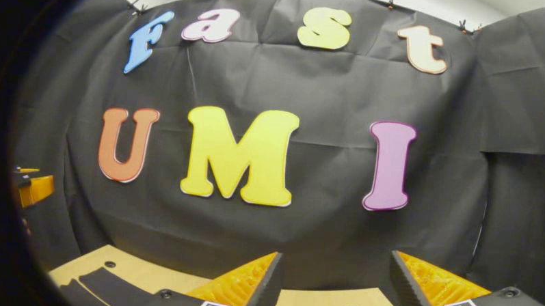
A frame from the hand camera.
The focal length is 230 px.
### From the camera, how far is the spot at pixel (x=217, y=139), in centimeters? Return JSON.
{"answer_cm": 72.7}

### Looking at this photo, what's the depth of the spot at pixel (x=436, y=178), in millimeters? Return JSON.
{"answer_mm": 637}

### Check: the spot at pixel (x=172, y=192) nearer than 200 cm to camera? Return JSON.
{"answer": true}

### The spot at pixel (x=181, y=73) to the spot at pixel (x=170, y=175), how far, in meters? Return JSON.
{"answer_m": 0.436}

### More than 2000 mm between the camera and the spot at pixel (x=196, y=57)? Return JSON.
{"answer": false}

